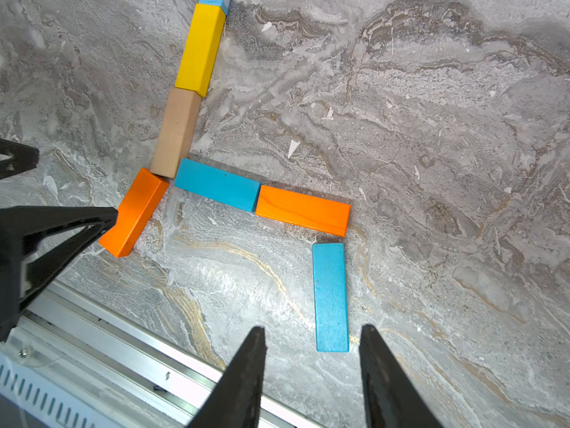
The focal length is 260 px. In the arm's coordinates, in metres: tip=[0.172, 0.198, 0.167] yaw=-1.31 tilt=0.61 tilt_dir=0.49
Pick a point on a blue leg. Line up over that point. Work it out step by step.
Blue leg: at (330, 298)
Where the gripper would land: (342, 275)
Error right in the image ≈ -0.011 m
Error up in the image ≈ -0.021 m
Image right, in the arm's axes = (cos(yaw), sin(yaw)) = (cos(-1.31), sin(-1.31)) = (0.258, -0.966)
Image up, in the arm's axes = (-sin(yaw), cos(yaw)) = (0.966, 0.258)
Move = error right × image right + error up × image up = -0.011 × (0.258, -0.966) + (-0.021) × (0.966, 0.258) = (-0.023, 0.005) m
Goal = tip + move = (0.172, 0.198) + (-0.023, 0.005) = (0.149, 0.203) m
Length of the move = √((-0.023)² + 0.005²) = 0.024 m
Already lined up (within 0.02 m)? 0.024 ≥ 0.02, so no
